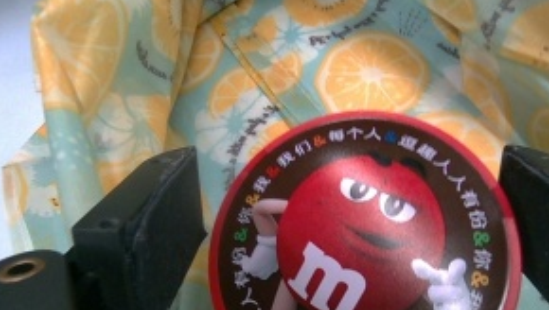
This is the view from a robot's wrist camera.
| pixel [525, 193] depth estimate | 7.4 centimetres. |
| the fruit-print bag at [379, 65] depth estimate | 18.9 centimetres. |
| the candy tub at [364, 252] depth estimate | 6.7 centimetres. |
